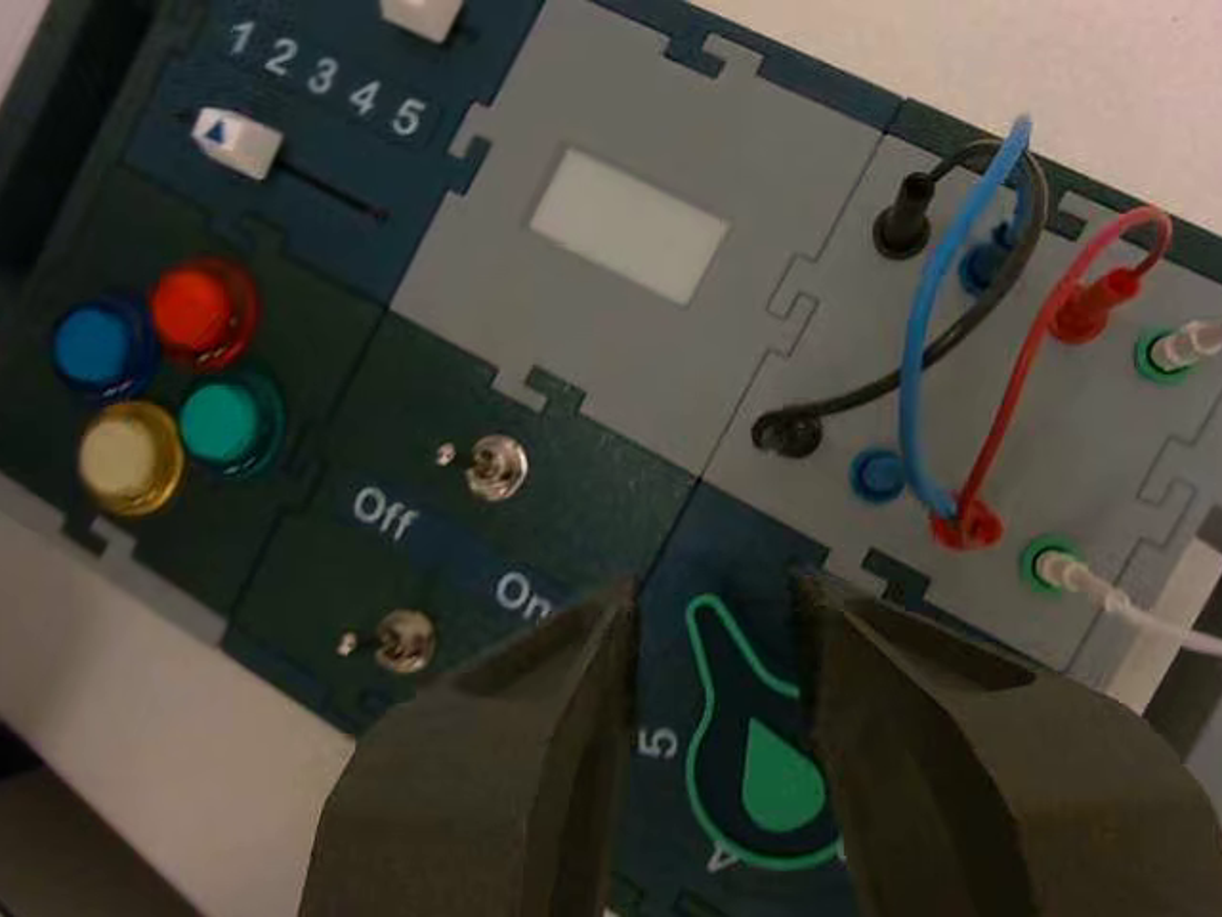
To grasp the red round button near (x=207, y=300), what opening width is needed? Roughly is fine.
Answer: 0.03 m.
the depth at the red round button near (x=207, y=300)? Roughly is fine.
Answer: 0.22 m.
